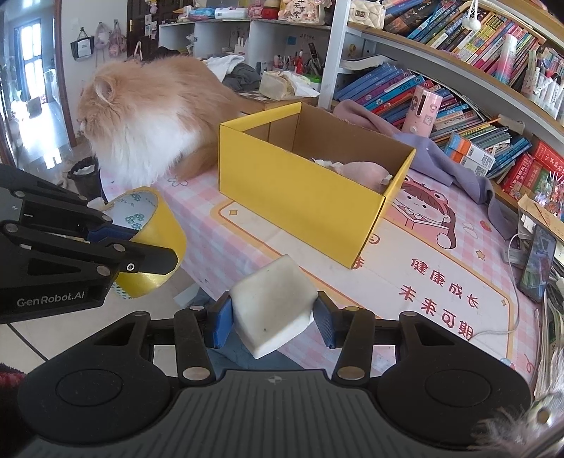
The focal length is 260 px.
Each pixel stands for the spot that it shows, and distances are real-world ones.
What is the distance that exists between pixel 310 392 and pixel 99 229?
143mm

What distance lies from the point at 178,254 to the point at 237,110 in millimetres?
403

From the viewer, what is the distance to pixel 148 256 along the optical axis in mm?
149

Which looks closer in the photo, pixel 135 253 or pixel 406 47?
pixel 135 253

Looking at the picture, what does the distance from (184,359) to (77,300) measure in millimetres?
62

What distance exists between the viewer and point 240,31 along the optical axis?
1.088 m

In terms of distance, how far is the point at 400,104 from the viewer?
0.671m

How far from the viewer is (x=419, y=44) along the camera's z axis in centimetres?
49.3

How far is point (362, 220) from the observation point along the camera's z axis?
0.929 ft

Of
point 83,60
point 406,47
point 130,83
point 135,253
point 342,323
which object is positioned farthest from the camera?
point 83,60

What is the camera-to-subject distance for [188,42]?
1.176 metres

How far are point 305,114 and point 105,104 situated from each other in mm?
360

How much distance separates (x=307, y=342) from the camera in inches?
12.95

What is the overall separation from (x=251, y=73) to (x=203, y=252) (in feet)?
2.462

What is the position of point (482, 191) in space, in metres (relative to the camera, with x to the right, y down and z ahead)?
(0.550, -0.113, 0.520)

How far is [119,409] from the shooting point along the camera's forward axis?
3.8 centimetres

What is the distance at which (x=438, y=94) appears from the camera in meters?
0.542

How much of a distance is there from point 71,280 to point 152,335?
0.129ft

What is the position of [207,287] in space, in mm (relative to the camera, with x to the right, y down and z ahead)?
(-122, 98, 473)

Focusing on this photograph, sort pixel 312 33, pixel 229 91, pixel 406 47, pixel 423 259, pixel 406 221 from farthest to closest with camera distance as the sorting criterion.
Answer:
pixel 312 33
pixel 406 47
pixel 229 91
pixel 406 221
pixel 423 259

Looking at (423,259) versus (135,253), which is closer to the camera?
(135,253)

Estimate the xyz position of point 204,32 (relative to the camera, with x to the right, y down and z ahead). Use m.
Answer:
(-0.349, -1.033, 1.017)

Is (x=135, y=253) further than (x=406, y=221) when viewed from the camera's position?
No
